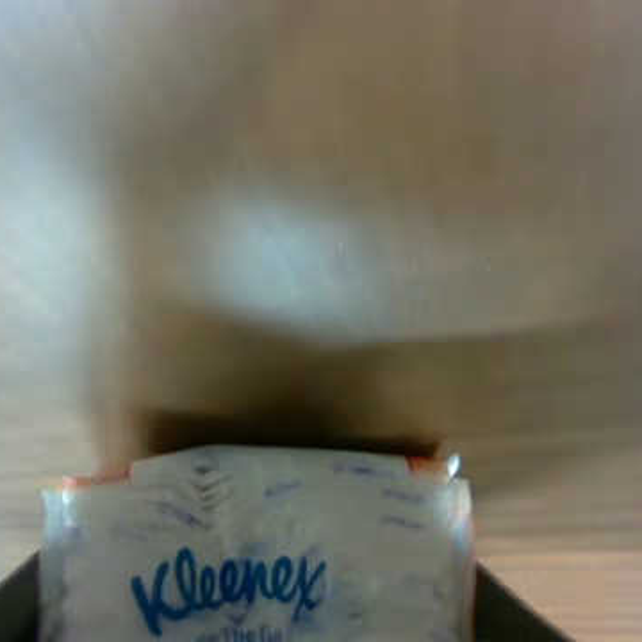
Relative to the camera, the bag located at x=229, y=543 sits at a depth of 0.060 m.
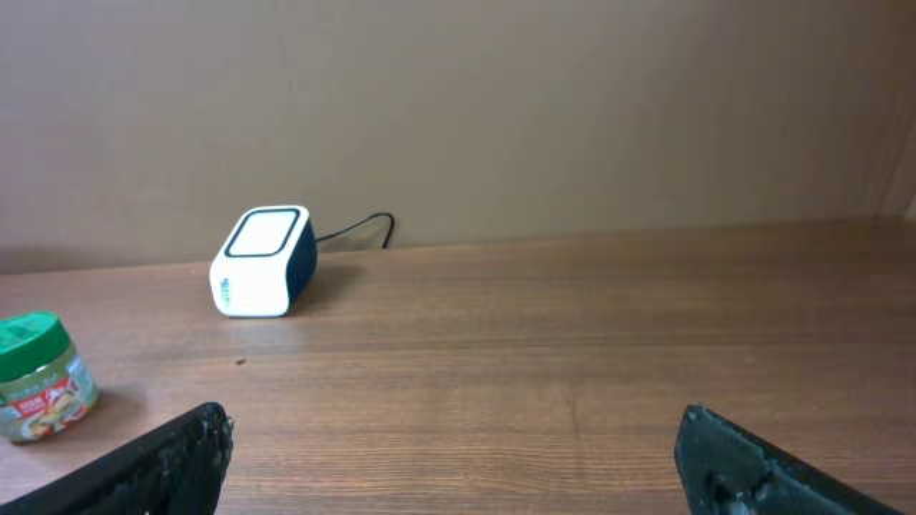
Relative to the camera, the jar sits at a depth of 0.357 m.
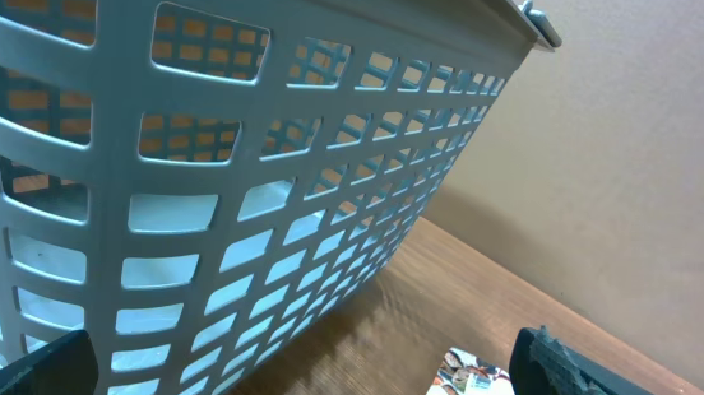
Relative to the camera, the basket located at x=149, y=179 sits at a depth of 0.102 m.
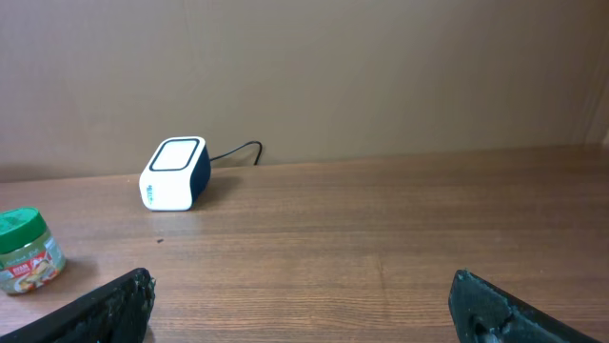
Relative to the camera, the jar sits at a depth of 0.357 m.
